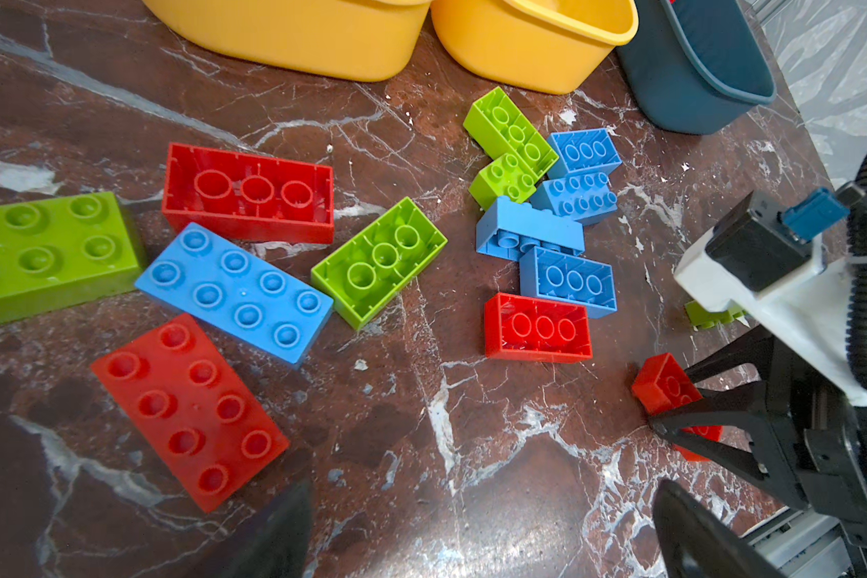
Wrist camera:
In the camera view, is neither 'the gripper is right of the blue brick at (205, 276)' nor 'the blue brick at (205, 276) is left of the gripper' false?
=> Yes.
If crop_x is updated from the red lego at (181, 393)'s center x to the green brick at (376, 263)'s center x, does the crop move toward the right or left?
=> Right.
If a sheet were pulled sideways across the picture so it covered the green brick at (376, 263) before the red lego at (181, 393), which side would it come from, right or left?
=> Right.
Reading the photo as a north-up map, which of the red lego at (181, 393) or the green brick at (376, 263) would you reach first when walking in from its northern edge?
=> The green brick.
